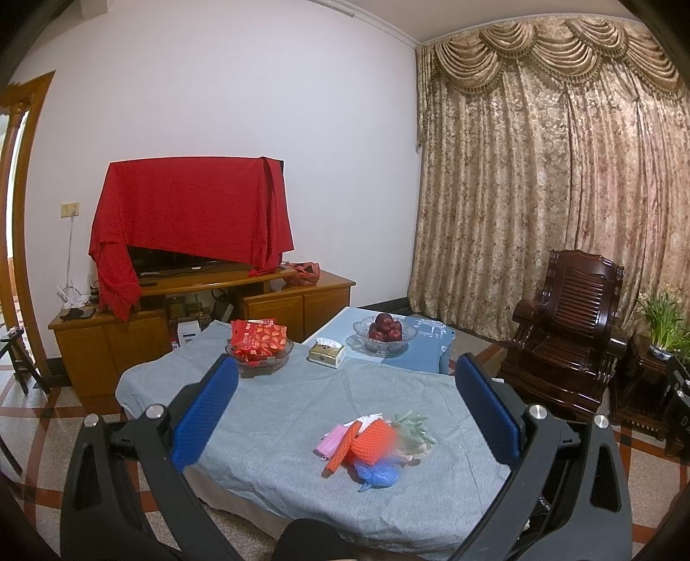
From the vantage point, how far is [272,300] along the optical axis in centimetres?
161.8

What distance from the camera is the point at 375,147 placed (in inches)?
94.93

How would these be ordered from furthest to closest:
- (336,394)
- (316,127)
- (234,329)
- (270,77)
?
(316,127) → (270,77) → (234,329) → (336,394)

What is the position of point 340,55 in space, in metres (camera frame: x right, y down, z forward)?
(-0.072, -2.222, 1.883)

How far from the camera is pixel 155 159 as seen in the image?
1.091 metres

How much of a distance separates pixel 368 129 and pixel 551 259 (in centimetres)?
205.8

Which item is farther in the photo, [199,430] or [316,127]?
[316,127]

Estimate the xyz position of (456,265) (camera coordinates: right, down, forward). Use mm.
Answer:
(1144, -195, 2626)

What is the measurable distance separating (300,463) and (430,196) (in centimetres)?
289.6

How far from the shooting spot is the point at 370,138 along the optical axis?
2.347 meters

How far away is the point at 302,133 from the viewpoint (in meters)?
1.908

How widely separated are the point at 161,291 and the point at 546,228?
2846 millimetres

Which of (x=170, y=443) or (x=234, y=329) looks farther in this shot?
(x=234, y=329)

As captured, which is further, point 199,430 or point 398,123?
point 398,123

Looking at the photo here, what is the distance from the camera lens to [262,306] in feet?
5.200

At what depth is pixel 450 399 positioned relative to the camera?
2.527 feet

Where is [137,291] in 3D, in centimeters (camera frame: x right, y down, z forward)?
(-109.6, 3.8, 106.8)

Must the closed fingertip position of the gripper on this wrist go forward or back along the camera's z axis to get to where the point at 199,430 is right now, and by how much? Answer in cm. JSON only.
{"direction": "back", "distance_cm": 5.5}

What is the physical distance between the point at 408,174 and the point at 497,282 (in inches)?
60.03

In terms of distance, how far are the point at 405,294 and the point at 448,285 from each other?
1.965 ft

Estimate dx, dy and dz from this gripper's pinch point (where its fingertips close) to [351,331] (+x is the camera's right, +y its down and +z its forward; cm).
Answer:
(1.9, 20.1, 118.2)

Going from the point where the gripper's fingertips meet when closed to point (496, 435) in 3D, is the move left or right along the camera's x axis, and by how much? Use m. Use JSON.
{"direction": "right", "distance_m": 0.053}

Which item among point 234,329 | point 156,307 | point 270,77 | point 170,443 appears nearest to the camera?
point 170,443

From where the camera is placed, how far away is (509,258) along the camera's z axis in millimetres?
2190

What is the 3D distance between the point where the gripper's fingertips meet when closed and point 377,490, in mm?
532

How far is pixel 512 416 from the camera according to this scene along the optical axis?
0.068m

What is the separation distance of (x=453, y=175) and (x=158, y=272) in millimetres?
2810
